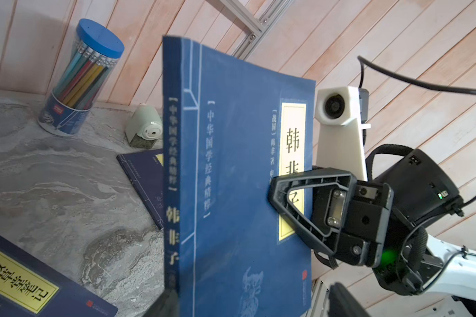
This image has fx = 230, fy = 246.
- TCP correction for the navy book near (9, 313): left 267 millimeters, then down 164 millimeters
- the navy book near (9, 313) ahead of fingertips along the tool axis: 94 millimeters
